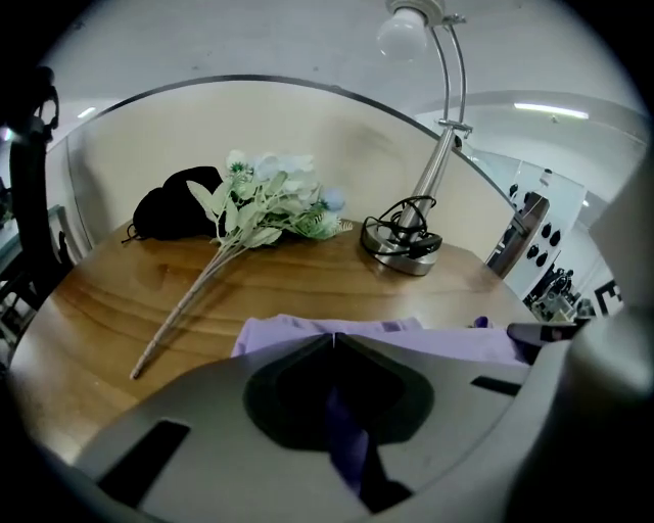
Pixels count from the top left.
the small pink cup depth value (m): not in the image
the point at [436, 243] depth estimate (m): 0.209
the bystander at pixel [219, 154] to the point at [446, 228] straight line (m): bystander not visible
